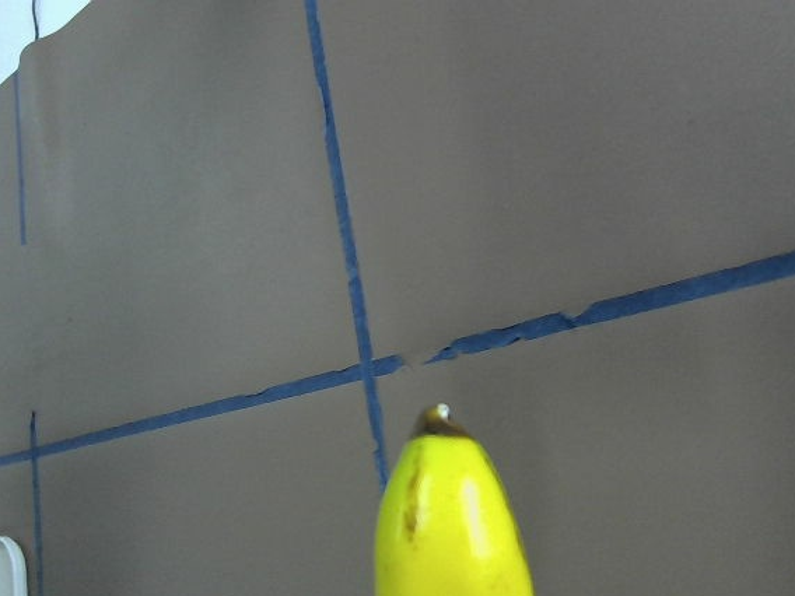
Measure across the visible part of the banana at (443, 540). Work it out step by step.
Real size ≈ 3.0 cm
Endpoints: (375, 545), (518, 536)
Size in the image = √((518 − 375)² + (545 − 536)²) = 143 px
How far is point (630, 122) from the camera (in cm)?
31.0
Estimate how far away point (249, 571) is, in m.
0.433
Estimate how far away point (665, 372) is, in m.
0.294
